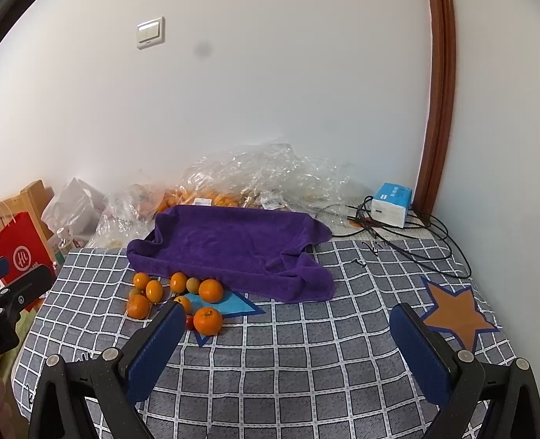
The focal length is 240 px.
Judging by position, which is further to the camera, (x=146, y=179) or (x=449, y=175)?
(x=146, y=179)

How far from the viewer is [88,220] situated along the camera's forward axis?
2.051ft

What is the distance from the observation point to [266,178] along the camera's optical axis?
60.9 centimetres

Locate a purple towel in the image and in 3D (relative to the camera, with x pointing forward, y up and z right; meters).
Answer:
(229, 242), at (0.489, -0.047, -0.084)

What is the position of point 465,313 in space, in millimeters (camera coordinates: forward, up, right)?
(285, -157, 333)

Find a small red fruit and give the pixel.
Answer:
(190, 322)

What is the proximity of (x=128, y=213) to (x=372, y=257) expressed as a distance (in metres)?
0.576

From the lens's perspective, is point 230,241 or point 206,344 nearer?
point 206,344

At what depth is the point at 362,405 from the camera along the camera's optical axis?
20.1 cm

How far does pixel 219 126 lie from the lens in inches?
23.92

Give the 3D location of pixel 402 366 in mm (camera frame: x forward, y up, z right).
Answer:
(234, -190, 171)

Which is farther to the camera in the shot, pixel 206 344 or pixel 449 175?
pixel 449 175

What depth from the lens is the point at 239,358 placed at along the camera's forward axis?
0.896 ft

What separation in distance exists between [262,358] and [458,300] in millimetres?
355

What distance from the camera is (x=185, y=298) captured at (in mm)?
338

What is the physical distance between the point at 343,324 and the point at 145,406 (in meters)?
0.301

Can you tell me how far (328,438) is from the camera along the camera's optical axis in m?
0.175

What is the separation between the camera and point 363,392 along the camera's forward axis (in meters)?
0.216

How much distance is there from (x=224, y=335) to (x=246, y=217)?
0.955ft
